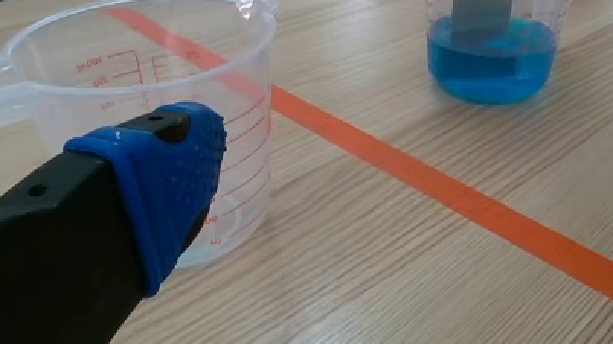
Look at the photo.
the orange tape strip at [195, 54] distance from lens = 10.1 inches
